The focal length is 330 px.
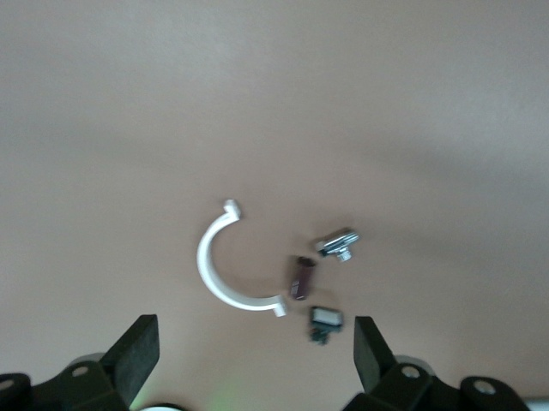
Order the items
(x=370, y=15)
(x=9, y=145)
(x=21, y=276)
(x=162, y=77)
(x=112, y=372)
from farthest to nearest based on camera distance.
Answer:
1. (x=21, y=276)
2. (x=9, y=145)
3. (x=162, y=77)
4. (x=370, y=15)
5. (x=112, y=372)

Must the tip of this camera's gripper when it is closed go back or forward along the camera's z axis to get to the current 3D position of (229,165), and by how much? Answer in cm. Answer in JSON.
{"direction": "forward", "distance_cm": 30.8}

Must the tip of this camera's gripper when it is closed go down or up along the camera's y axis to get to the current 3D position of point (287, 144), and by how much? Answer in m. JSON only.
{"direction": "up", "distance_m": 0.151}

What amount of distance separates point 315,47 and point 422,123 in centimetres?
17.0

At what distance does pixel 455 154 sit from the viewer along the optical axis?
0.44 metres

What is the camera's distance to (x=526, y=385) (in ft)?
1.82

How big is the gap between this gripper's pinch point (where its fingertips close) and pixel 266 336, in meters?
0.43

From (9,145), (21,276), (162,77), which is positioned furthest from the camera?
(21,276)

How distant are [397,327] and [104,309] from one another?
499mm

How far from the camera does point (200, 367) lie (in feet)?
1.97

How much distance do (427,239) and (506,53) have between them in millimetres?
254

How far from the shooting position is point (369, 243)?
494mm

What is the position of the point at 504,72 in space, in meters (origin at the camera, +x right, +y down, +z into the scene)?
(0.279, -0.168, 0.404)

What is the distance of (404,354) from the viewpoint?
21.80 inches

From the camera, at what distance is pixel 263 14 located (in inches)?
15.98

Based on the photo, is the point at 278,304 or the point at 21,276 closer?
the point at 278,304

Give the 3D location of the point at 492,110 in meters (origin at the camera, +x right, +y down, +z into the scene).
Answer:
(0.274, -0.126, 0.419)

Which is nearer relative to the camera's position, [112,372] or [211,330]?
[112,372]

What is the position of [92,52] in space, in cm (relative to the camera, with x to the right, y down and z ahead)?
(-24.6, -20.8, 43.7)

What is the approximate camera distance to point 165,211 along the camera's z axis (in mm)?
504

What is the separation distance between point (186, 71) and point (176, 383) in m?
0.55

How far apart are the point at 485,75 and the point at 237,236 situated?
39.3 cm

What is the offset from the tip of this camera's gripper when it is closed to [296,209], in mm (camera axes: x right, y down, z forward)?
(38, -62, 322)

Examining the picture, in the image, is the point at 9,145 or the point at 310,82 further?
the point at 9,145

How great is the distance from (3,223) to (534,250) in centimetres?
81.9

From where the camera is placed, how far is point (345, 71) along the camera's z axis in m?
0.42

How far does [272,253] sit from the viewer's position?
0.51m
